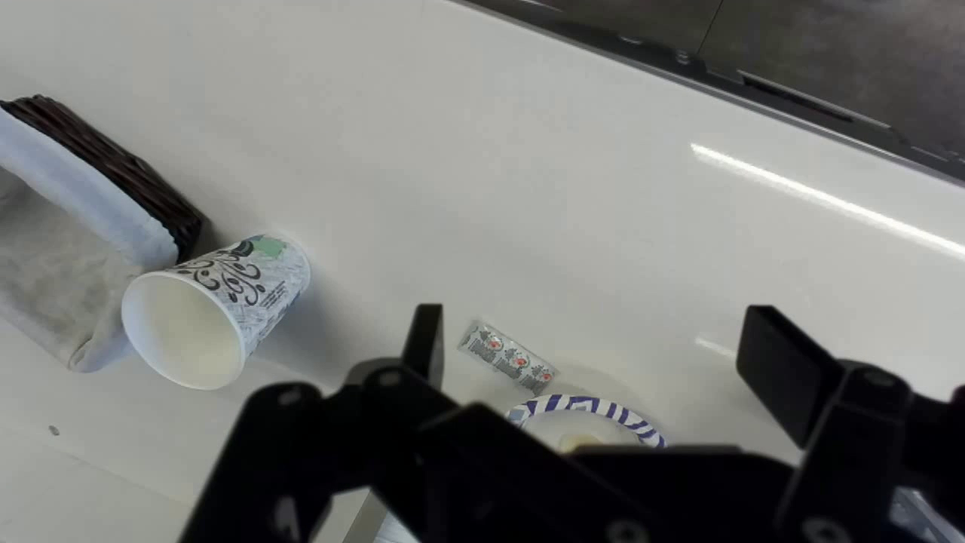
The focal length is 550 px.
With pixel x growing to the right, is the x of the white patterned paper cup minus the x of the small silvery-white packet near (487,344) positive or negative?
Negative.
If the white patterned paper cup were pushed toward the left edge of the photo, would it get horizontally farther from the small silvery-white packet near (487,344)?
Yes.
